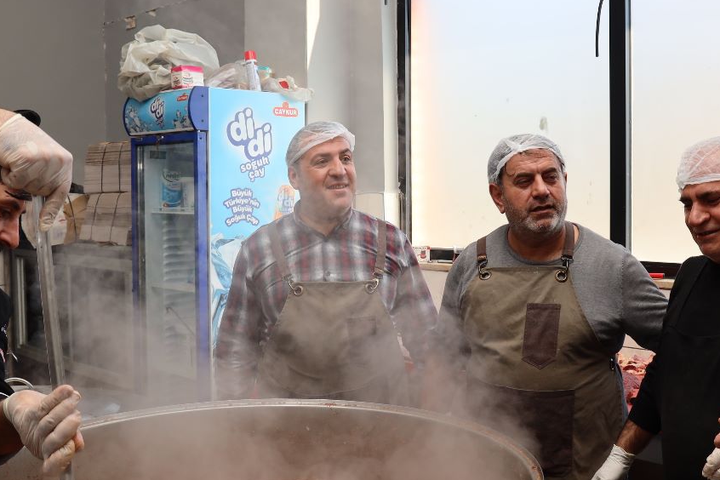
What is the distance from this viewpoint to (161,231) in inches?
200

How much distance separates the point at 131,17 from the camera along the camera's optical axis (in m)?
6.42

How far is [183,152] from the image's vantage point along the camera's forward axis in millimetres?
4869

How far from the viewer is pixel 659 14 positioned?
3.75 metres

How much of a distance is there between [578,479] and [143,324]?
3559 mm

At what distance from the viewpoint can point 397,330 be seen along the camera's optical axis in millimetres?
2777

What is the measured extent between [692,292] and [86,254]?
15.0 feet

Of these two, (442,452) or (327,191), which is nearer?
(442,452)

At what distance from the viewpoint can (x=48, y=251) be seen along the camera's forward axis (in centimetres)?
329

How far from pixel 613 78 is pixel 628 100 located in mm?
133

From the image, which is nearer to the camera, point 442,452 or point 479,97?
point 442,452

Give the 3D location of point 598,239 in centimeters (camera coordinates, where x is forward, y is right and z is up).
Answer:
(244, 76, 0)

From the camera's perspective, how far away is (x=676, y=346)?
6.66ft

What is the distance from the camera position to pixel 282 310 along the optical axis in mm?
2708

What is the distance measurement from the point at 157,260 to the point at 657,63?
3.19m

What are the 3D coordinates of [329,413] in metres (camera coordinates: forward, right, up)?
(1.94, -0.07, -0.42)

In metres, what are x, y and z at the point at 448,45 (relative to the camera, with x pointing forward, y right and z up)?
(4.66, 0.53, 1.16)

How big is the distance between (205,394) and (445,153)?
76.6 inches

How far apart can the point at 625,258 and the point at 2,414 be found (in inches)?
68.1

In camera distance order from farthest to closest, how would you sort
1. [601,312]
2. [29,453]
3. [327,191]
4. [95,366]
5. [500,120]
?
[95,366] → [500,120] → [327,191] → [601,312] → [29,453]

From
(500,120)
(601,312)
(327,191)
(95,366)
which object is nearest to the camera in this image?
(601,312)

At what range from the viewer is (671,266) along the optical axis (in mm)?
3733

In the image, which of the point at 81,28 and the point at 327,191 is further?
the point at 81,28
